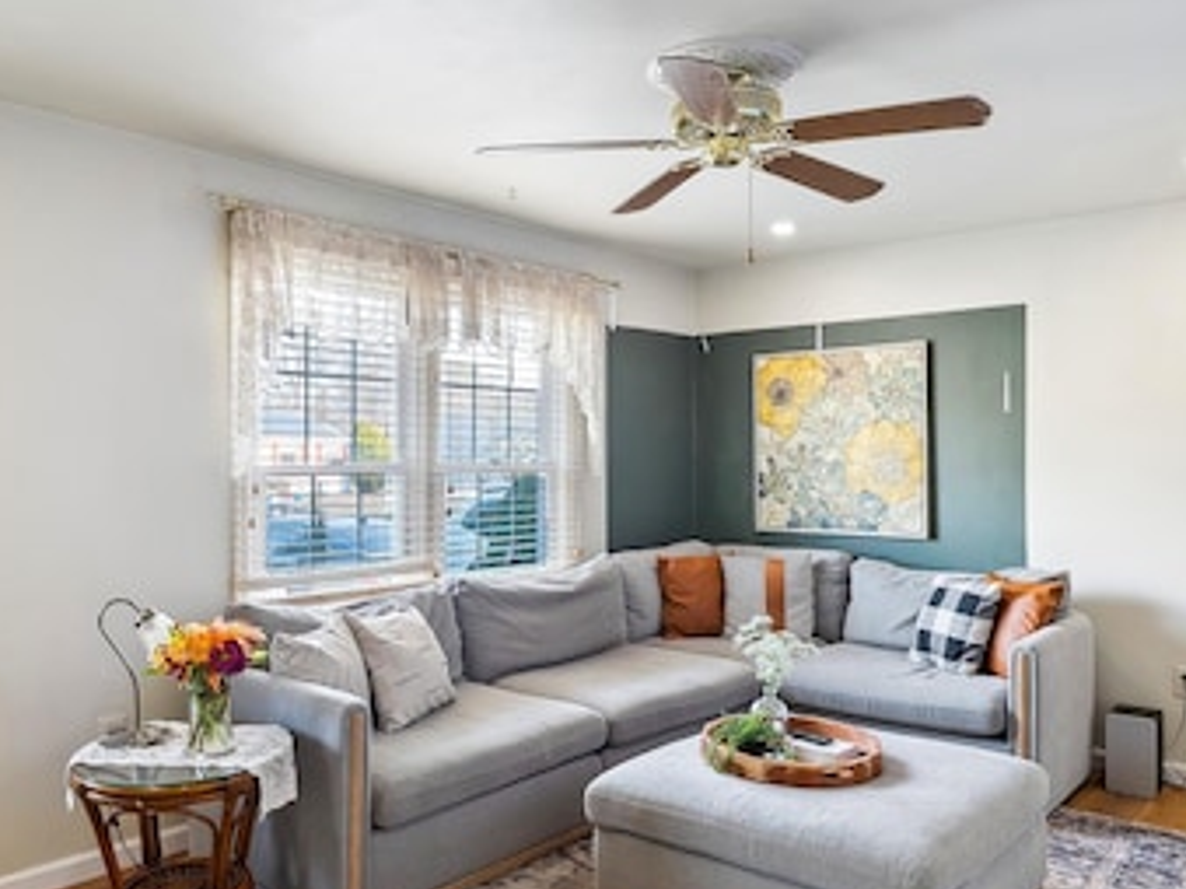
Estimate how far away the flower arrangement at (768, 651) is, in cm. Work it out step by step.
Endpoints: (732, 629), (792, 674)
Physical size: about 22.4 cm
Apparent size = sqrt((792 - 732)^2 + (674 - 629)^2) = 75 px
Focal length: about 990 px
Depth = focal length * physical size / apparent size = 990 * 22.4 / 75 = 295.7 cm
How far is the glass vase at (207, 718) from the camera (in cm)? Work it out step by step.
Endpoints: (210, 688), (210, 756)
Physical size: about 18.1 cm
Apparent size = 756 - 688 = 68 px
Depth = focal length * physical size / apparent size = 990 * 18.1 / 68 = 263.5 cm
